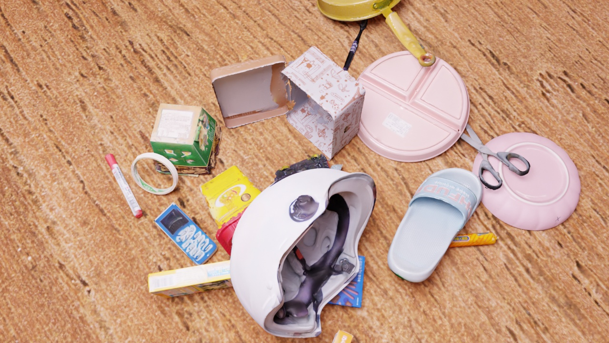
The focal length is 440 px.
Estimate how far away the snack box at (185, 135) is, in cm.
80.9
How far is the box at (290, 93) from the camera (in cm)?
78.9
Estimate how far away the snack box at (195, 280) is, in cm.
71.9
